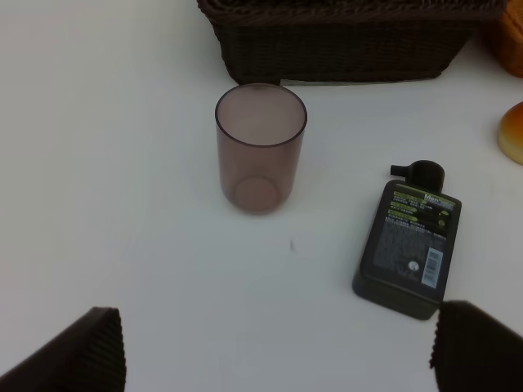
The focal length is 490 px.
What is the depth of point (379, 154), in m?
0.485
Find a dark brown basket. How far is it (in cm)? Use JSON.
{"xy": [335, 49], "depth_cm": 48.6}
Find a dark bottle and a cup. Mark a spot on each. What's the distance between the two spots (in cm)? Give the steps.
Dark bottle: at (411, 241), depth: about 38.9 cm
Cup: at (260, 147), depth: about 35.3 cm
Gap in the image plane: about 13.7 cm
Depth gap = 38.9 - 35.3 = 3.6 cm
Distance = sqrt(gap in the image plane^2 + depth gap^2) = sqrt(13.7^2 + 3.6^2) = 14.2 cm
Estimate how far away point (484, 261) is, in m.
0.424
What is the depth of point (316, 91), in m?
0.528
